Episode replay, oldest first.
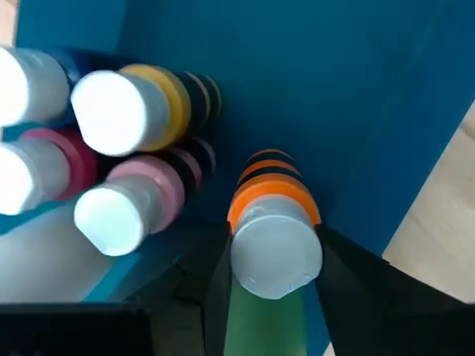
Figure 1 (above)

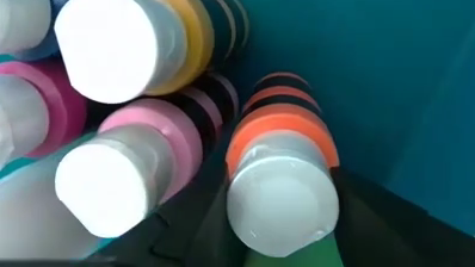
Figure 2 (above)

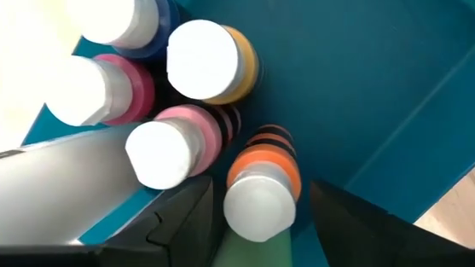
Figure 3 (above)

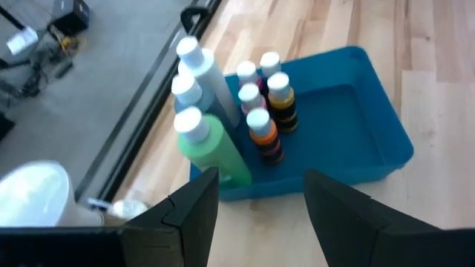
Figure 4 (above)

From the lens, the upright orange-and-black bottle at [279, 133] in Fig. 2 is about 10.5 cm away.
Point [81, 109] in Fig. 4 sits 200.5 cm from the camera.
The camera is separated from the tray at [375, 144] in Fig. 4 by 32.5 cm.
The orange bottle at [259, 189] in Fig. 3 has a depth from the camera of 9.9 cm.
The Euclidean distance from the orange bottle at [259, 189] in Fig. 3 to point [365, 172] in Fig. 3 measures 11.9 cm.
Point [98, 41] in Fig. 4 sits 249.2 cm from the camera.
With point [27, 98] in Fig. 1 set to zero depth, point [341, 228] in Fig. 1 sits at 8.2 cm.
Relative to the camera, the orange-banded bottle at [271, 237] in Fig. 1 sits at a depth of 8.9 cm.
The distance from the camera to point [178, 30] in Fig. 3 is 9.5 cm.
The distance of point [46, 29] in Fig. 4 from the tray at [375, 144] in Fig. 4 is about 346.9 cm.
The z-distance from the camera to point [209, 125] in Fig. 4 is 23.4 cm.
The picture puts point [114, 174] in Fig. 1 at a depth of 12.7 cm.
